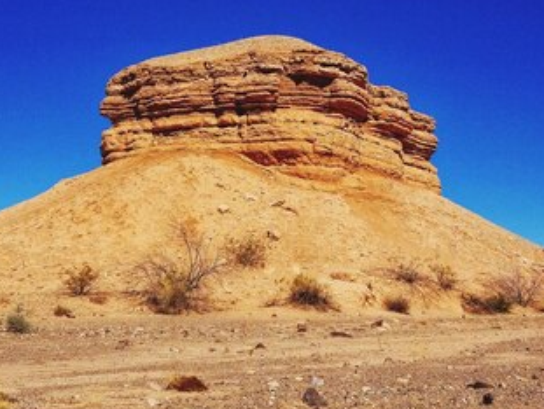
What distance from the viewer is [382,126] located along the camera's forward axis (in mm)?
33092

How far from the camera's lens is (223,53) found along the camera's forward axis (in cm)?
3272

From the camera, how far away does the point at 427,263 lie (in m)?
25.9

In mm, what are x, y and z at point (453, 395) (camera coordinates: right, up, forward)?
(1959, -2056, 8507)

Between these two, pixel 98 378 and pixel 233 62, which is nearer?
pixel 98 378

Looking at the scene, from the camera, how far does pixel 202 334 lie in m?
14.8

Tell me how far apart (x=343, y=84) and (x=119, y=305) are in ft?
45.8

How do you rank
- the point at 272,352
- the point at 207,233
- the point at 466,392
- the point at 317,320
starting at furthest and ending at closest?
the point at 207,233 > the point at 317,320 > the point at 272,352 > the point at 466,392

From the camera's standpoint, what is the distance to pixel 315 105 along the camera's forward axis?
30162mm

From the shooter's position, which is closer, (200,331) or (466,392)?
(466,392)

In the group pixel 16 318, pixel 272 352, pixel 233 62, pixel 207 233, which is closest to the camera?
pixel 272 352

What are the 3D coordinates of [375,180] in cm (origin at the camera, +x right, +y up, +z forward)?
(400, 92, 3030)

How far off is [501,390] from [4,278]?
17.8 m

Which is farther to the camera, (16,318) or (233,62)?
(233,62)

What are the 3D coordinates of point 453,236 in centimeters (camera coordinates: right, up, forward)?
(666, -117, 2868)

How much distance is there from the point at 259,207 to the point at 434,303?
270 inches

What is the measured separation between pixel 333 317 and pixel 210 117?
1305 cm

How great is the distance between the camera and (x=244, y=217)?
85.2 feet

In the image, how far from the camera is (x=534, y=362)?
1106 centimetres

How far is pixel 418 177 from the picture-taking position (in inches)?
1334

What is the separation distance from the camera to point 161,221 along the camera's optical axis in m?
26.0

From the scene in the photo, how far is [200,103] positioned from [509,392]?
76.1 ft

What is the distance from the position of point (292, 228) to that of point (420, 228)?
17.4 feet
